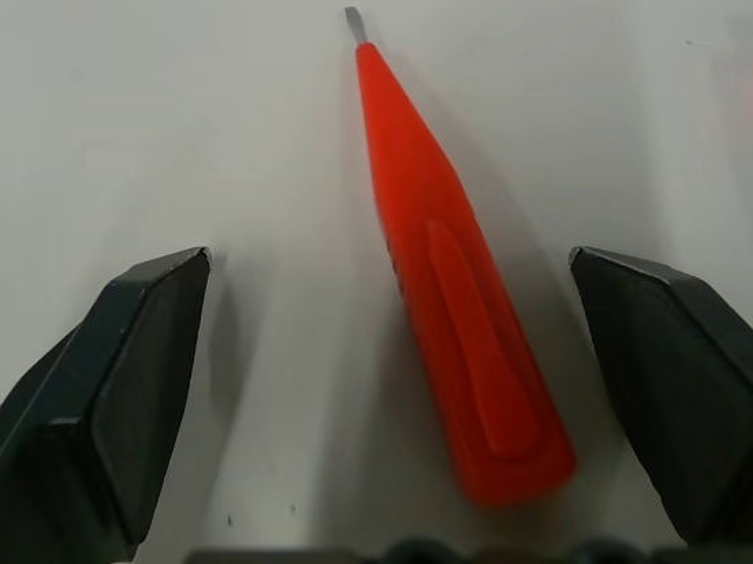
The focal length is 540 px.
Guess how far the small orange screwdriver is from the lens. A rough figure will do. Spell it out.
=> Nine centimetres
